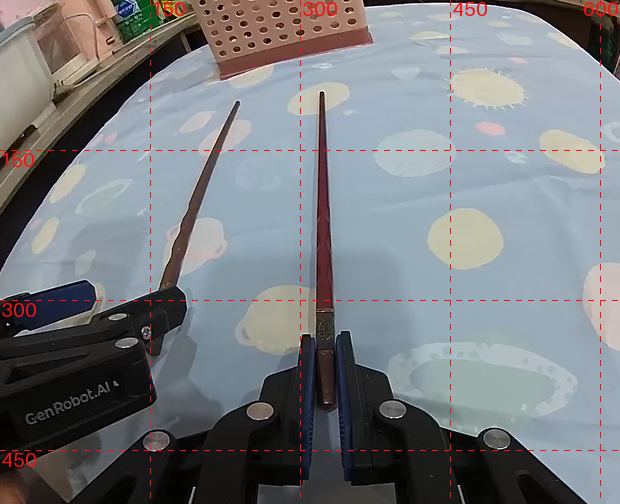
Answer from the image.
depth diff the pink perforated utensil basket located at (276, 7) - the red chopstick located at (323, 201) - 106 millimeters
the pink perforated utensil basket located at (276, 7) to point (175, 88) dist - 192 millimeters
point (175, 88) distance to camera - 401 millimeters
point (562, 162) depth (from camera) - 152 millimeters
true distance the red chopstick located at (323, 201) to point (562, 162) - 146 millimeters
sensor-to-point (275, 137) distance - 235 millimeters
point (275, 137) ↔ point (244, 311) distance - 139 millimeters
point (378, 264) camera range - 147 millimeters
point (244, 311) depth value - 151 millimeters
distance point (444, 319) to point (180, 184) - 201 millimeters
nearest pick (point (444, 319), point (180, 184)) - point (444, 319)
